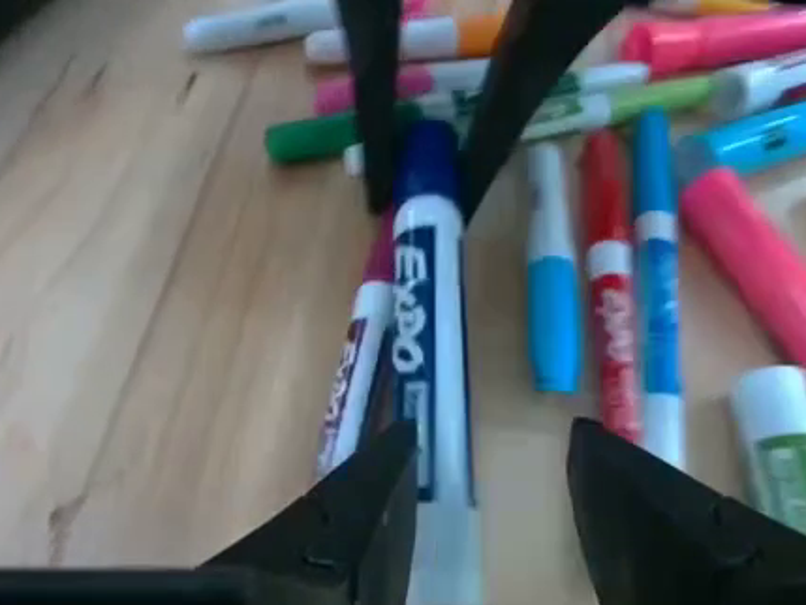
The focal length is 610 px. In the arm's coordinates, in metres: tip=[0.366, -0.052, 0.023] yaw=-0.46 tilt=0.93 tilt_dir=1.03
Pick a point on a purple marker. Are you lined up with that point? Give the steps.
Purple marker: pixel (356, 382)
Going straight down, the gripper lands at: (484, 480)
Error right in the picture ≈ -0.028 m
Error up in the picture ≈ 0.024 m
Picture right, in the arm's axes = (cos(yaw), sin(yaw)) = (cos(-0.46), sin(-0.46)) = (0.896, -0.444)
Picture up, in the arm's axes = (-sin(yaw), cos(yaw)) = (0.444, 0.896)
Move = error right × picture right + error up × picture up = -0.028 × (0.896, -0.444) + 0.024 × (0.444, 0.896) = (-0.014, 0.034) m
Target = tip + move = (0.366, -0.052) + (-0.014, 0.034) = (0.352, -0.018) m
Distance to move = √((-0.014)² + 0.034²) = 0.037 m
Lined up (within 0.02 m)? 0.037 ≥ 0.02, so no
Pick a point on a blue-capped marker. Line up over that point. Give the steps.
Blue-capped marker: pixel (553, 282)
Going straight down, the gripper lands at: (484, 480)
Error right in the picture ≈ 0.020 m
Error up in the picture ≈ 0.054 m
Picture right, in the arm's axes = (cos(yaw), sin(yaw)) = (cos(-0.46), sin(-0.46)) = (0.896, -0.444)
Picture up, in the arm's axes = (-sin(yaw), cos(yaw)) = (0.444, 0.896)
Move = error right × picture right + error up × picture up = 0.020 × (0.896, -0.444) + 0.054 × (0.444, 0.896) = (0.042, 0.040) m
Target = tip + move = (0.366, -0.052) + (0.042, 0.040) = (0.408, -0.012) m
Distance to move = √(0.042² + 0.040²) = 0.058 m
Already lined up (within 0.02 m)? 0.058 ≥ 0.02, so no
